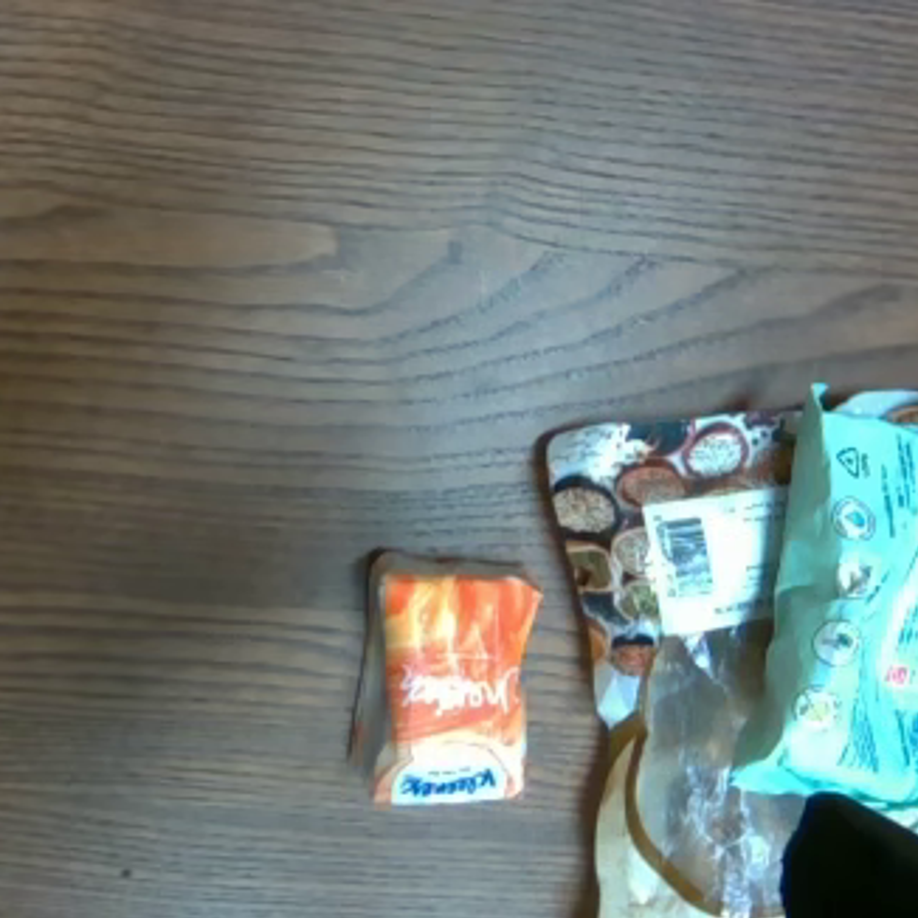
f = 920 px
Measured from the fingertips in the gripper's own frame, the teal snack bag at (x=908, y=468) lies 16.3 cm right, 3.3 cm down and 17.1 cm forward.
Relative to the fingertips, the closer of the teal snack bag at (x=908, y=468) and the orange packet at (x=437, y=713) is the orange packet.
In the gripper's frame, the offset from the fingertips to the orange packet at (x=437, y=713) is 2.9 cm right, 10.4 cm down and 14.9 cm forward.
